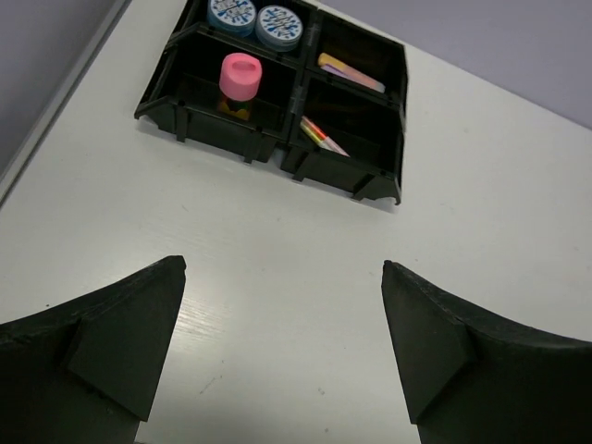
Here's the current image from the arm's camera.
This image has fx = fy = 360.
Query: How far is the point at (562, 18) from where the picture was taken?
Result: ~58.2 centimeters.
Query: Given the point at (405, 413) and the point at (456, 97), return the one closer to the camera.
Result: The point at (405, 413).
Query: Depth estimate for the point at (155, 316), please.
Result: ~12.0 centimeters.
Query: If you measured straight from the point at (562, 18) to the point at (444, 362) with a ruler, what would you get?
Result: ~73.4 centimeters.
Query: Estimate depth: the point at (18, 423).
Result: ~6.6 centimeters.
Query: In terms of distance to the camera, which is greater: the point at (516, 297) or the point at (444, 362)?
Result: The point at (516, 297).
